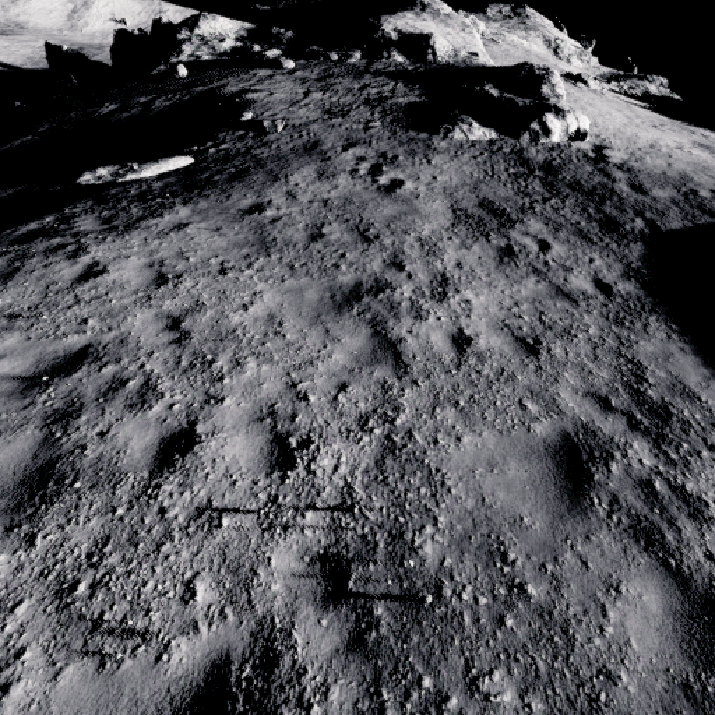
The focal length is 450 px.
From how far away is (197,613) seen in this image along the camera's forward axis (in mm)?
3351

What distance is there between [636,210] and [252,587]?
45.8 feet

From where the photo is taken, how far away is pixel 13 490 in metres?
3.87

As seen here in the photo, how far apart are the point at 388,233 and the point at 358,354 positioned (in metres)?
4.38

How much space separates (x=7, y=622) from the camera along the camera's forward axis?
312 centimetres

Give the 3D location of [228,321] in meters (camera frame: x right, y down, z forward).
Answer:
(-1.85, -0.52, 6.37)

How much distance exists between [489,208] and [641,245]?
369cm

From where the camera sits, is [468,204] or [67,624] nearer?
[67,624]

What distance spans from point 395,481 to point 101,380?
11.5ft

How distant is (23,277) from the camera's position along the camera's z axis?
6.66 meters

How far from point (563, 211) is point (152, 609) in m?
12.6

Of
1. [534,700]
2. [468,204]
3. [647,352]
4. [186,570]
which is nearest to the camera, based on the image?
[534,700]

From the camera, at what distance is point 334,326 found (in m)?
6.60

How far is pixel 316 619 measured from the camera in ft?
11.3

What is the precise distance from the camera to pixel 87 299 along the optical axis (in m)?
6.39

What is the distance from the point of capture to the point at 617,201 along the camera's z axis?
42.9ft

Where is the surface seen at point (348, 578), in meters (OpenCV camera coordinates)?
(-0.08, 1.81, 3.72)

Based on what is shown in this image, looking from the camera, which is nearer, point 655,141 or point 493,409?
point 493,409

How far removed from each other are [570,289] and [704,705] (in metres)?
6.72

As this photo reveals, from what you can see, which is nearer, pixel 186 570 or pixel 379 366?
pixel 186 570

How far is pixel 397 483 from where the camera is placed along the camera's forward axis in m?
4.48

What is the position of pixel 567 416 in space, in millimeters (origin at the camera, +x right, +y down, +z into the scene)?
(2566, 716, 5510)

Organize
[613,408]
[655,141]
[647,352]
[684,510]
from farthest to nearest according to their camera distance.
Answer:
[655,141] → [647,352] → [613,408] → [684,510]
